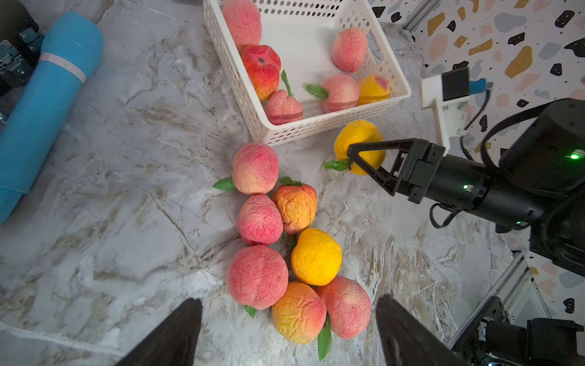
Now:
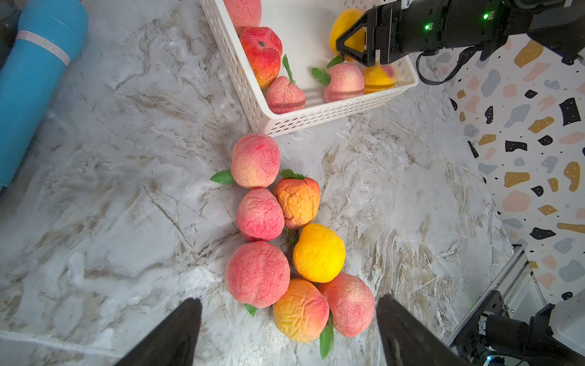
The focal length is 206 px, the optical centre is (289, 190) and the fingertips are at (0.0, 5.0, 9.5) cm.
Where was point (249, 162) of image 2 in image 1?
[249, 170]
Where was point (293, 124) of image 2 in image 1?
[291, 134]
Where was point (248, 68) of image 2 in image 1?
[248, 83]
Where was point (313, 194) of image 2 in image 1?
[310, 200]
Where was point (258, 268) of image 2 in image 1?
[258, 270]
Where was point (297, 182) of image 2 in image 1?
[295, 189]
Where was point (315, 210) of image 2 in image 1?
[313, 216]
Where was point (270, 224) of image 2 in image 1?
[269, 228]
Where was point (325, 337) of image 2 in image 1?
[322, 339]
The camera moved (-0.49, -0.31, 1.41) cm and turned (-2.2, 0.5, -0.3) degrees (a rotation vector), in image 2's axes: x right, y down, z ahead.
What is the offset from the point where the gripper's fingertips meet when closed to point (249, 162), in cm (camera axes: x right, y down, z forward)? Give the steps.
Same point in image 1: (249, 170)
Lens distortion: small
With the camera's turn undone = (249, 170) rotated by (2.2, -0.5, 0.3) degrees = (247, 162)
Parallax in x = 247 - 249 = -2 px, too small to triangulate
Depth: about 24.2 cm
Right of the camera: about -4.7 cm
Down from the camera: about -3.1 cm
Offset = (right, down, depth) - fingertips = (-4.7, -3.1, 24.2) - (0.0, 5.0, 9.5) = (-4.7, -8.1, 14.7) cm
Between the fingers? no
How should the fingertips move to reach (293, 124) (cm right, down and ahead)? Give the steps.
Same point in image 1: (291, 134)
Lens distortion: small
With the camera's turn undone = (291, 134) rotated by (2.2, -0.5, 0.3) degrees = (290, 125)
Parallax in x = 290 - 293 = -3 px, too small to triangulate
Depth: about 30.7 cm
Right of the camera: about 0.6 cm
Down from the camera: about -9.2 cm
Offset = (right, down, depth) - fingertips = (0.6, -9.2, 30.7) - (0.0, 5.0, 9.5) = (0.6, -14.2, 21.2) cm
Between the fingers? no
